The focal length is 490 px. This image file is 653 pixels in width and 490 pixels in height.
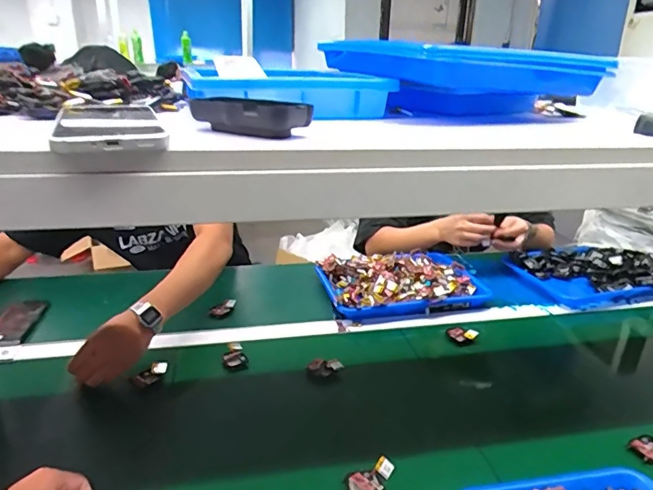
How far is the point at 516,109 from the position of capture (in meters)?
0.644

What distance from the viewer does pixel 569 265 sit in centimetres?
113.2

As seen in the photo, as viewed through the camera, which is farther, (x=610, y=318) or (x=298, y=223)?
(x=298, y=223)

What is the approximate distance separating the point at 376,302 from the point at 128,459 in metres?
0.496

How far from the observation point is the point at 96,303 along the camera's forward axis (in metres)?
0.943

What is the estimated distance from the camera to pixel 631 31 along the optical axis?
2.039 m

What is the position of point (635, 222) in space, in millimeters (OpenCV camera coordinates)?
(752, -55, 1186)

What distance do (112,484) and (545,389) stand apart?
2.066 meters

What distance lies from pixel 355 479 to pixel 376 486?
26mm

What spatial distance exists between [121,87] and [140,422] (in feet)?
1.536

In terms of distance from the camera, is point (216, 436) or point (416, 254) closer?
point (216, 436)

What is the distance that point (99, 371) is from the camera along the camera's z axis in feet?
2.349

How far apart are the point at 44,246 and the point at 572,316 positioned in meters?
1.112

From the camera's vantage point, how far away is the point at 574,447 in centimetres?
64.8

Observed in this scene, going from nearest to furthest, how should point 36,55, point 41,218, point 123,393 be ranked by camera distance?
point 41,218 < point 123,393 < point 36,55

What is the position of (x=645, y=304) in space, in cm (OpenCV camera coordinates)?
(66.8, 12.4, 102.0)

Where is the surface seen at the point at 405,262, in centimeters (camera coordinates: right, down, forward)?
(17.4, 3.8, 107.4)

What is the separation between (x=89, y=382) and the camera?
2.353ft

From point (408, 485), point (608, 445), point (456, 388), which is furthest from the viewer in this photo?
point (456, 388)

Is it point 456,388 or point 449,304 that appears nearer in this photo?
point 449,304

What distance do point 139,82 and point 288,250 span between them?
6.302 feet

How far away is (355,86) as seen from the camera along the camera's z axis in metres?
0.515

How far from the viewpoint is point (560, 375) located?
2.214 m
